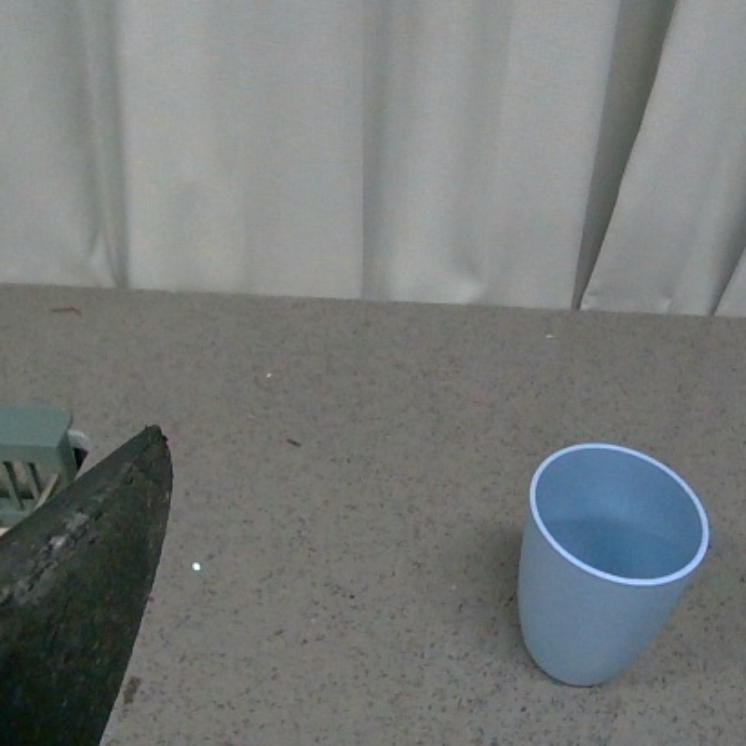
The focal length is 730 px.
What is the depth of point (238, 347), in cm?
57.5
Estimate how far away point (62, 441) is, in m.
0.468
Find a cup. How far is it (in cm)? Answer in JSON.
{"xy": [616, 529], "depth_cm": 36.7}
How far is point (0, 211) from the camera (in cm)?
60.1
